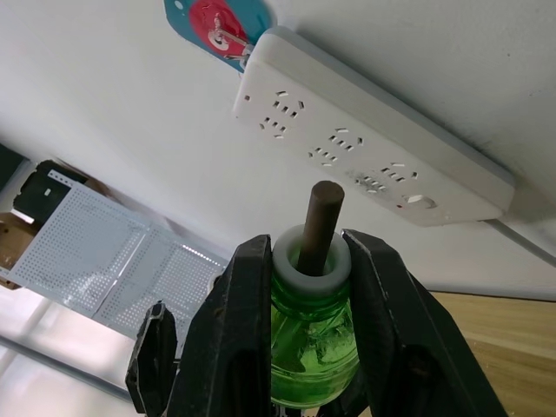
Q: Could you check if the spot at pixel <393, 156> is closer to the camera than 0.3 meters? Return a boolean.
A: True
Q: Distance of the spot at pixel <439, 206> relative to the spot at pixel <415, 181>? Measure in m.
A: 0.028 meters
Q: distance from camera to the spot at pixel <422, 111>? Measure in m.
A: 0.168 meters
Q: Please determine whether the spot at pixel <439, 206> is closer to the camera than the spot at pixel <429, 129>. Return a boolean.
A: False
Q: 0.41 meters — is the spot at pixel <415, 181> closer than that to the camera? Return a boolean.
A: True
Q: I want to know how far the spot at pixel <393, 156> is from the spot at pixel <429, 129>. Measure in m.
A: 0.021 meters
